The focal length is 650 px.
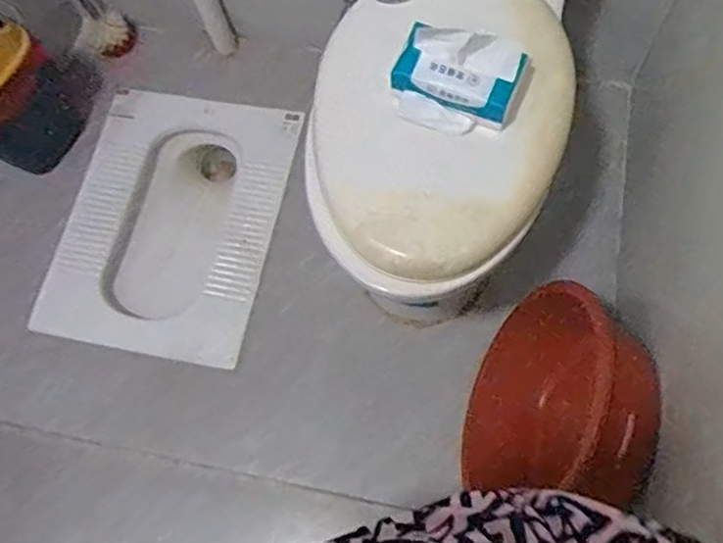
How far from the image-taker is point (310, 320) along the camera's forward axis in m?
1.285

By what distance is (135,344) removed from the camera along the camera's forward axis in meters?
1.291

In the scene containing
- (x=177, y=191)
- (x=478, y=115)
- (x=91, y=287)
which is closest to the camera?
(x=478, y=115)

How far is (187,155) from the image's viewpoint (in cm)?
153.6

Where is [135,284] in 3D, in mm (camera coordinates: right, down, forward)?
(-477, 28, 1377)

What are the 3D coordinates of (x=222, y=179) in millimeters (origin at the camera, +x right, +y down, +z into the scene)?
(-340, -225, 1601)

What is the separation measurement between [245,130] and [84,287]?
514 millimetres

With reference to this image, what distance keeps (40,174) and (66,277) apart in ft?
0.814

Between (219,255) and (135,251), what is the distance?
215 mm

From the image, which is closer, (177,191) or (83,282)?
(83,282)

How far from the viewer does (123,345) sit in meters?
1.288

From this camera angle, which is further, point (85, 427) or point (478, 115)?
point (85, 427)

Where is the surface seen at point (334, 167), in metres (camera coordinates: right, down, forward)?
(-0.039, -0.150, 0.937)

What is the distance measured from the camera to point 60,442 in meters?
1.300

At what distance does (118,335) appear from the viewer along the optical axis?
4.264 ft

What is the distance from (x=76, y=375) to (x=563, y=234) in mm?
1029

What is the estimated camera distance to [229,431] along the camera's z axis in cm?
127.1

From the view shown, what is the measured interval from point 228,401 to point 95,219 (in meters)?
0.542

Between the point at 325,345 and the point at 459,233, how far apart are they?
0.506 m

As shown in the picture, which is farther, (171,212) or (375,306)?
(171,212)

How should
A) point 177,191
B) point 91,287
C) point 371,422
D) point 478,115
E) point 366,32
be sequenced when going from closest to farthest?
point 478,115 < point 366,32 < point 371,422 < point 91,287 < point 177,191

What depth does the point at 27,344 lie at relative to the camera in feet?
4.259

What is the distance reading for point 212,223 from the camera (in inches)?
55.86
